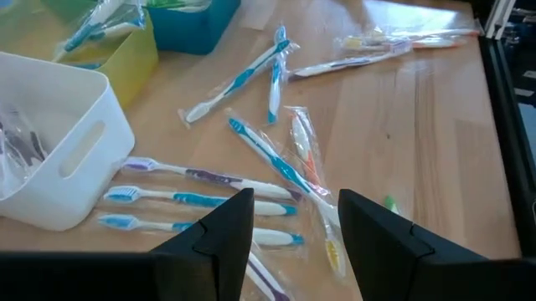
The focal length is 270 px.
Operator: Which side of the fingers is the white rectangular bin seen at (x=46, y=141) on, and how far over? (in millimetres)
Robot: 259 mm left
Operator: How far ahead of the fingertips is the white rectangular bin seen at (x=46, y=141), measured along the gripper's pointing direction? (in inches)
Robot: about 7.3 in
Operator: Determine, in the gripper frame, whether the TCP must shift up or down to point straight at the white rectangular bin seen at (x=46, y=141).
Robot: down
